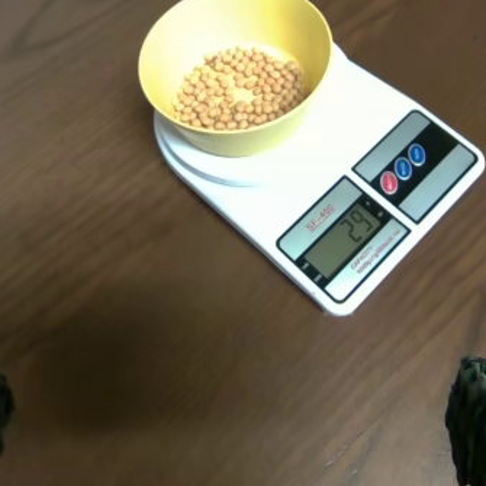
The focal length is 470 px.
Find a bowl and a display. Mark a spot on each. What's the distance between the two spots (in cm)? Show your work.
Bowl: pixel (250, 15), depth ≈ 32.1 cm
Display: pixel (356, 227), depth ≈ 29.7 cm
Gap in the image plane ≈ 15.9 cm
Depth gap = 32.1 − 29.7 = 2.4 cm
Total distance = √(gap in the image plane² + depth gap²) = √(15.9² + 2.4²) = 16.1 cm
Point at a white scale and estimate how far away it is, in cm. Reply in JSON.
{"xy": [334, 200], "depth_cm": 30.3}
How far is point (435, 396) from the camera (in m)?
0.26
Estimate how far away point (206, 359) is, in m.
0.29
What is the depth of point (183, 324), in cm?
29.9
